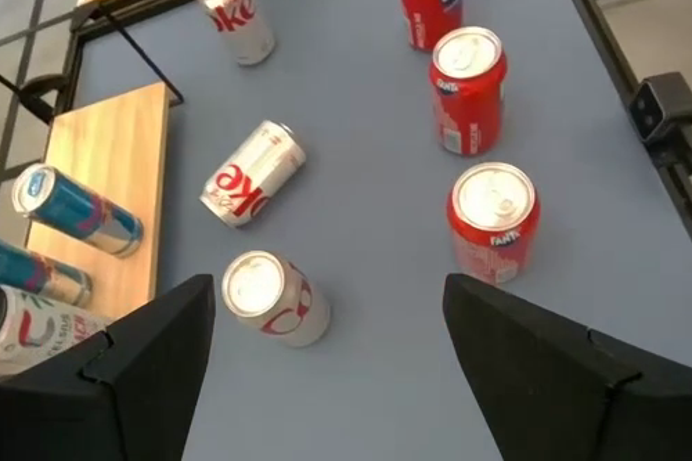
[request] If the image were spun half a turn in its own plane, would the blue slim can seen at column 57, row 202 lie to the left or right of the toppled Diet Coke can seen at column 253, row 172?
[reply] right
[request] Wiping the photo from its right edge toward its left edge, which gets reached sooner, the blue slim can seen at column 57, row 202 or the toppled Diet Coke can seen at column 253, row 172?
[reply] the toppled Diet Coke can
